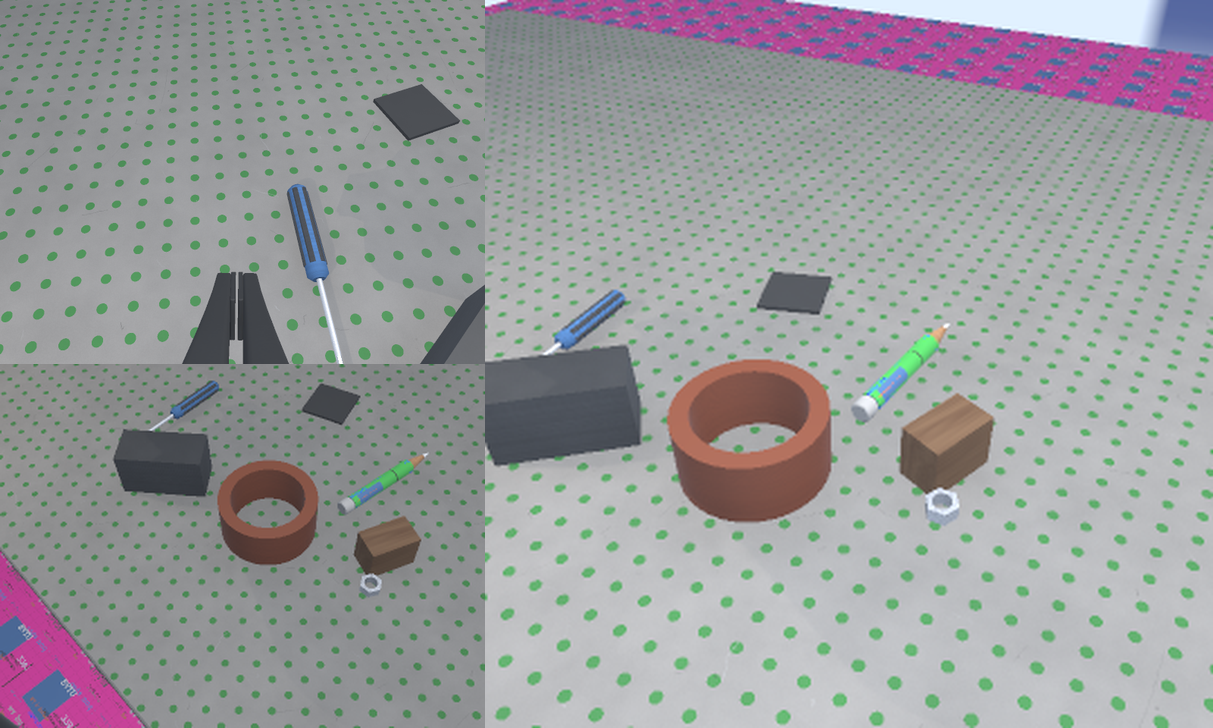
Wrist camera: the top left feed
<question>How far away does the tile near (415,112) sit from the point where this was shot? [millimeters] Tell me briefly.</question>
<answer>The tile near (415,112) sits about 351mm away.</answer>
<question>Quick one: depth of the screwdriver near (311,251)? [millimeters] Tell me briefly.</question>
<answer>257mm.</answer>
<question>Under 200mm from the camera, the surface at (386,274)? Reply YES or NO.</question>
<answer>NO.</answer>
